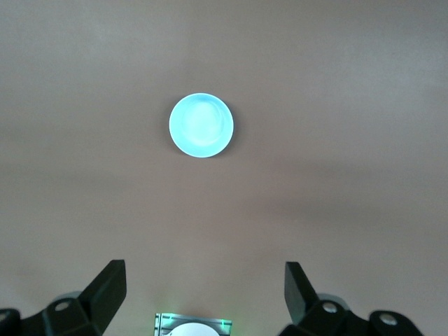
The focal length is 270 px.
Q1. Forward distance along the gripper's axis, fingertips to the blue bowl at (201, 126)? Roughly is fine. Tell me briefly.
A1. Looks like 16 inches.

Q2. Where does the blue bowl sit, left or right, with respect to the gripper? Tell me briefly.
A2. Left, as far as I can tell.

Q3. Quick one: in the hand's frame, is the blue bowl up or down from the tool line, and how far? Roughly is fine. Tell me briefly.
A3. Jog 4 inches up.

